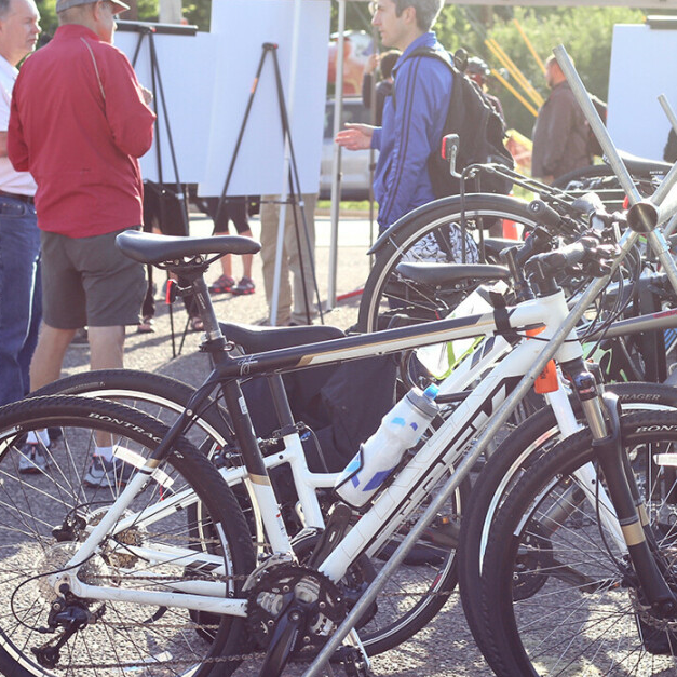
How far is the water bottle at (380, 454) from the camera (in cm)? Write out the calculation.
Edge pixels: (435, 387), (342, 501)
Physical size ≈ 35.0 cm
Size in the image = √((435 - 342)² + (501 - 387)²) = 147 px
Focal length ≈ 1290 px
Distance from the camera = focal length × physical size / size in the image = 1290 × 35.0 / 147 = 307.1 cm
